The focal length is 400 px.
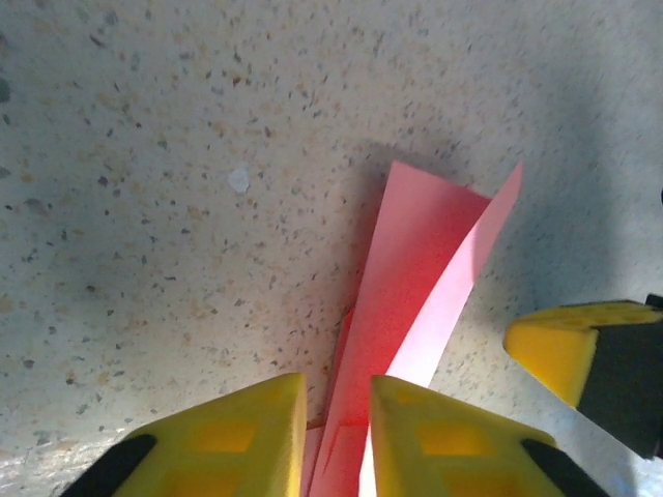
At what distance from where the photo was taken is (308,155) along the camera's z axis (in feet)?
0.49

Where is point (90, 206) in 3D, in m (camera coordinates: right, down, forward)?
(-0.066, -0.011, 0.110)

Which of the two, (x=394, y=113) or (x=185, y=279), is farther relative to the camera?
(x=394, y=113)

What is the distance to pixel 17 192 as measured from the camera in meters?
0.10

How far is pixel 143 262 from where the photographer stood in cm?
11.8

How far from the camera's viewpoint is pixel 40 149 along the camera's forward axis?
10.3 cm

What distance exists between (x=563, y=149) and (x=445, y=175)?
0.12 metres

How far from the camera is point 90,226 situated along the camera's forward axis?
0.11 meters

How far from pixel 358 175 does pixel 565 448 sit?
0.26 m

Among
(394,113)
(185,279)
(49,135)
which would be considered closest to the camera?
(49,135)

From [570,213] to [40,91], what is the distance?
0.28m

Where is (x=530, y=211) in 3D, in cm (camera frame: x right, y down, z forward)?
(11.7, -2.1, 23.6)

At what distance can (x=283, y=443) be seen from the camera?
6.3cm

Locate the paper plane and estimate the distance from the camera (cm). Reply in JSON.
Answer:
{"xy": [415, 270], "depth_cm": 17.6}

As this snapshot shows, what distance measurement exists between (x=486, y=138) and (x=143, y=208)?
0.554ft

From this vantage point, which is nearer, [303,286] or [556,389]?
[303,286]

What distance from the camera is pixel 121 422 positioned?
4.62 inches

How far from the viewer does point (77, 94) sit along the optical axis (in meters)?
0.11
